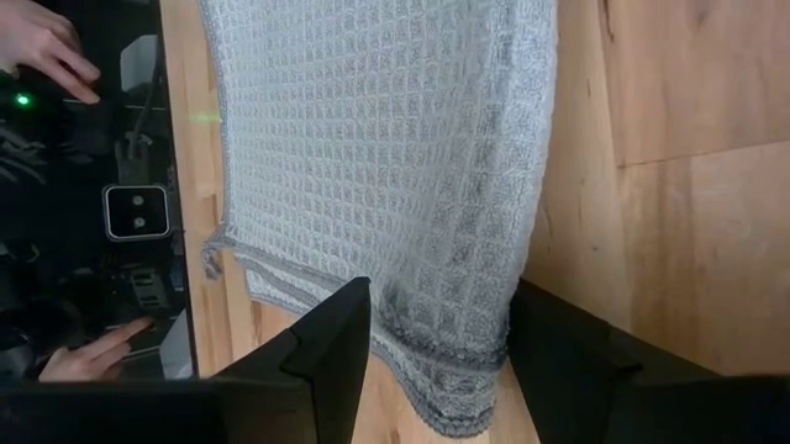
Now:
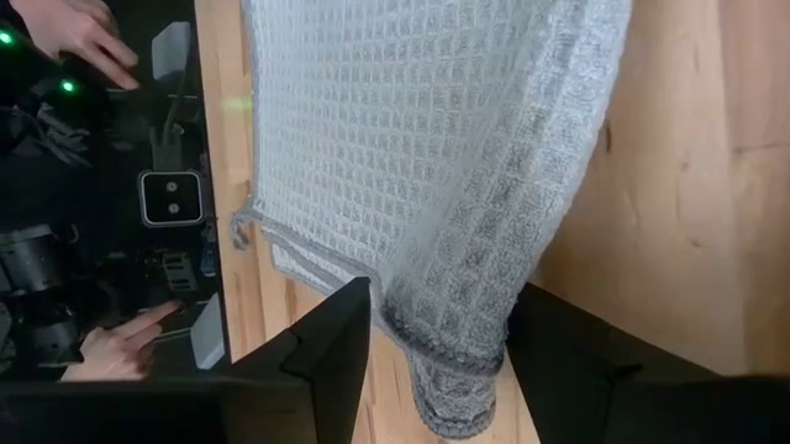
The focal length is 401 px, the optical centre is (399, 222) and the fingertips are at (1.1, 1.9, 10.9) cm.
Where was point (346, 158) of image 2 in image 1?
[314, 173]
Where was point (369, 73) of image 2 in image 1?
[332, 88]
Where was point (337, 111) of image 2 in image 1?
[304, 129]
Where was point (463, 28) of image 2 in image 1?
[415, 40]
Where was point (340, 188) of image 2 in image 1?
[310, 203]
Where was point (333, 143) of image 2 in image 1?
[301, 160]
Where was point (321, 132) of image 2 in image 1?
[289, 151]
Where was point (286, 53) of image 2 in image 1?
[252, 78]
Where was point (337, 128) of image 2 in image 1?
[304, 145]
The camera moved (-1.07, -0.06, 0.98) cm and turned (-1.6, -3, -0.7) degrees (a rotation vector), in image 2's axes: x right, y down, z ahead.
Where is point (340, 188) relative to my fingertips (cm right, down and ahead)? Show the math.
In image 1: (310, 203)
Lens distortion: small
Corrected for the turn = (310, 203) rotated by (1.6, 3, 0.7) degrees = (332, 191)
Parallax in x = 332 - 340 = -8 px, too small to triangulate
Depth by eye ≈ 17.3 cm
Right of the camera = (x - centre x) × depth / focal length = (340 - 399) × 17.3 / 401 = -2.5 cm
Down from the camera = (y - centre y) × depth / focal length = (188 - 222) × 17.3 / 401 = -1.5 cm
Offset = (right, down, depth) - fingertips = (-2.5, -1.5, 17.3) - (1.1, 1.9, 10.9) = (-3.6, -3.4, 6.4) cm
Would closing now pinch that exact spot? no
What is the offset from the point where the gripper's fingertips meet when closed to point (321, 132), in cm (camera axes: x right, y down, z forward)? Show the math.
In image 1: (289, 151)
Lens distortion: small
Corrected for the turn = (289, 151) rotated by (1.6, 3, 0.7) degrees = (312, 139)
Parallax in x = 312 - 321 = -9 px, too small to triangulate
Depth by eye ≈ 18.3 cm
Right of the camera = (x - centre x) × depth / focal length = (321 - 399) × 18.3 / 401 = -3.6 cm
Down from the camera = (y - centre y) × depth / focal length = (132 - 222) × 18.3 / 401 = -4.1 cm
Offset = (right, down, depth) - fingertips = (-3.6, -4.1, 18.3) - (1.1, 1.9, 10.9) = (-4.7, -6.0, 7.4) cm
Would closing now pinch that exact spot? no
